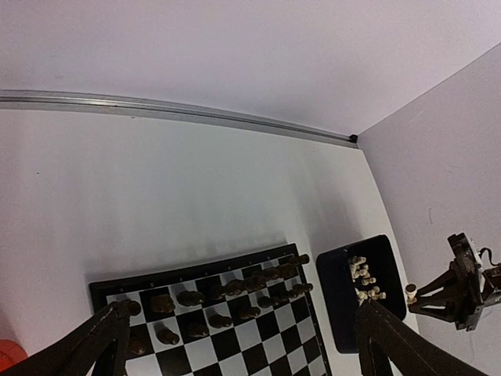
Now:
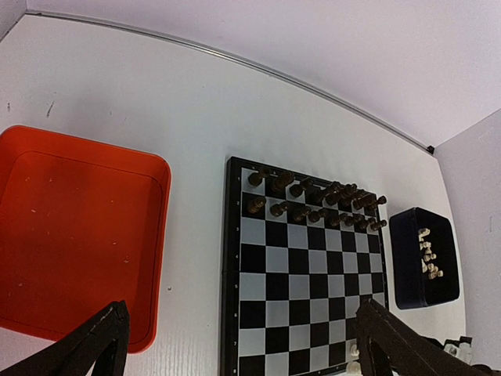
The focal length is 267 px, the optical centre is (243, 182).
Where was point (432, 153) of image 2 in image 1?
[355, 142]
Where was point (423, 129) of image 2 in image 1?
[344, 122]
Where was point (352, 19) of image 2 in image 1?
[240, 15]
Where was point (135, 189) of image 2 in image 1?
out of view
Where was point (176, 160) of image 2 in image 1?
[27, 307]
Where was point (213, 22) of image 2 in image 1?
[42, 62]
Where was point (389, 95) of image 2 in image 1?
[300, 98]
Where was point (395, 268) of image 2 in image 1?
[331, 316]
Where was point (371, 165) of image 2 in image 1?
[285, 200]
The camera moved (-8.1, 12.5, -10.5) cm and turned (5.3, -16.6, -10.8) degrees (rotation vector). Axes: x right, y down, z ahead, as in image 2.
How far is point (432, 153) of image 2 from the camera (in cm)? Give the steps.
Match in image 1: (355, 142)
Lens distortion: too large to triangulate
Estimated depth ≈ 73.6 cm
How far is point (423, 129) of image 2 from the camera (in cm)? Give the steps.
Match in image 1: (344, 122)
Lens distortion: too large to triangulate
Estimated depth ≈ 65.1 cm
